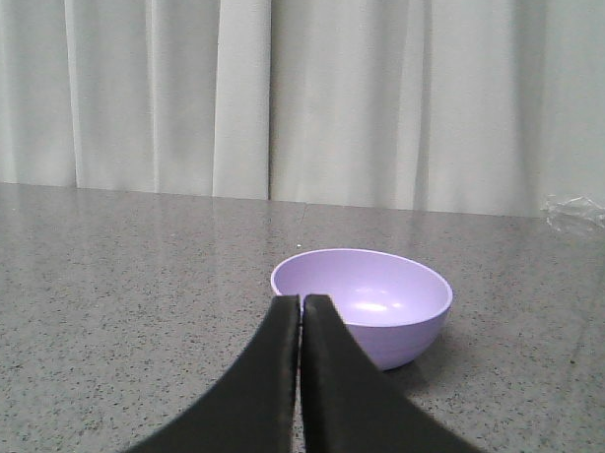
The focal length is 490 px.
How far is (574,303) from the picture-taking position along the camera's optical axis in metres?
0.49

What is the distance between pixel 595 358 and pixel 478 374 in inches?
4.12

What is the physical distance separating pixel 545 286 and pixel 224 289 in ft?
1.09

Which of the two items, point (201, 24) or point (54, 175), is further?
point (54, 175)

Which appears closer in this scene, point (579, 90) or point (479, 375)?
point (479, 375)

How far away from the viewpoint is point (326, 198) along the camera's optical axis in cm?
80.7

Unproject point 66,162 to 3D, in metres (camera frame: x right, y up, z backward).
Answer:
(-0.393, 0.106, -0.826)

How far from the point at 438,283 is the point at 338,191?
43.8cm

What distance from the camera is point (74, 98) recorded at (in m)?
0.78

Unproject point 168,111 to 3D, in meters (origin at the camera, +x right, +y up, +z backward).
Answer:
(-0.210, 0.181, -0.774)

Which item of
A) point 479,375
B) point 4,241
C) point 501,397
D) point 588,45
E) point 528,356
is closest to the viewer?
point 501,397

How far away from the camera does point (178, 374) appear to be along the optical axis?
34.9cm

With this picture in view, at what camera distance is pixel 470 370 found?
36.9 centimetres

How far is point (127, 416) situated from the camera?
1.009 feet

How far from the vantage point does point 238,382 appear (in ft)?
0.26

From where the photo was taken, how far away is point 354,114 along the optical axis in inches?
30.02

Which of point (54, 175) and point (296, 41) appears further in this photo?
point (54, 175)

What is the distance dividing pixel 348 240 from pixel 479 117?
30.2 cm

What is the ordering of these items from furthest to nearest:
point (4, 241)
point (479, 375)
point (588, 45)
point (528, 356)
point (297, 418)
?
point (588, 45), point (4, 241), point (528, 356), point (479, 375), point (297, 418)

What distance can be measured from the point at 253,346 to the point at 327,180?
2.351 feet

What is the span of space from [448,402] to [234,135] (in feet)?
1.81

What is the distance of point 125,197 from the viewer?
786mm

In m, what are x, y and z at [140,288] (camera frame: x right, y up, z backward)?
(-0.155, -0.059, -0.476)
